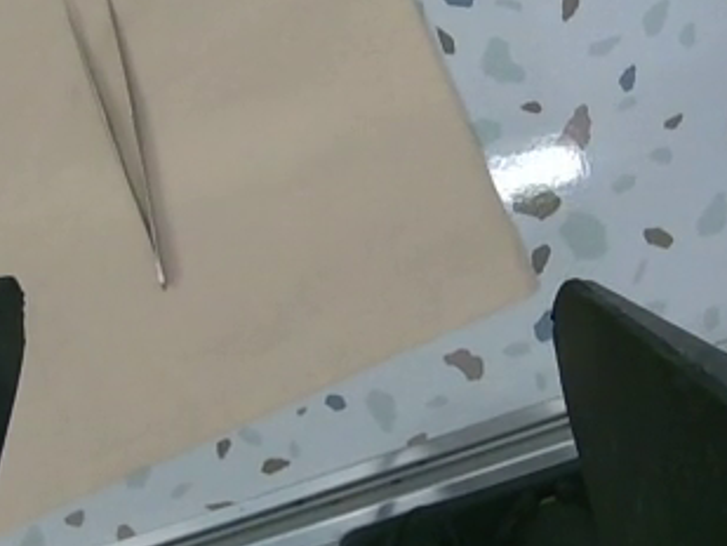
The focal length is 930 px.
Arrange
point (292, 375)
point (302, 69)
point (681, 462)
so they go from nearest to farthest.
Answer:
point (681, 462)
point (302, 69)
point (292, 375)

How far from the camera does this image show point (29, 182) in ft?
1.28

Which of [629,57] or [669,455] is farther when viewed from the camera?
[629,57]

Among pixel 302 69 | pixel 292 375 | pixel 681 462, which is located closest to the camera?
pixel 681 462

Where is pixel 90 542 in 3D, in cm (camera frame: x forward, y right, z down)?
(43.9, -12.9, 12.7)

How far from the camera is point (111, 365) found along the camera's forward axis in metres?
0.41

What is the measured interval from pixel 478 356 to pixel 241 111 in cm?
15.3

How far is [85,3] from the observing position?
0.37 m

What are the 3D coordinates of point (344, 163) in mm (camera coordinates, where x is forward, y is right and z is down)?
(398, -8, -47)

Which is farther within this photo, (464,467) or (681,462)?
(464,467)

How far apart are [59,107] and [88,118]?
0.042ft

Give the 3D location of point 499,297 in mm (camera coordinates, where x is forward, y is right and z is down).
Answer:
(419, 60, 10)

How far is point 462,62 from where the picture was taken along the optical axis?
39.1 centimetres

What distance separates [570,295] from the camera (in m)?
0.15

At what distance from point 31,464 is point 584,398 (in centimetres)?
34.7

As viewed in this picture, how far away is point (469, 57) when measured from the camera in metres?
0.39

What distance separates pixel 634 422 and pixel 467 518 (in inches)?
13.24

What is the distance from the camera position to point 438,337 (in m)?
0.42

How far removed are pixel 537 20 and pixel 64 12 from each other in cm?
19.9

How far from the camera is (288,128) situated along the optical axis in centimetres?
39.2

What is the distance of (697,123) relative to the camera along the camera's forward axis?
1.331 feet

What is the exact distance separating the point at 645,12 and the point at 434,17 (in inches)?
3.53
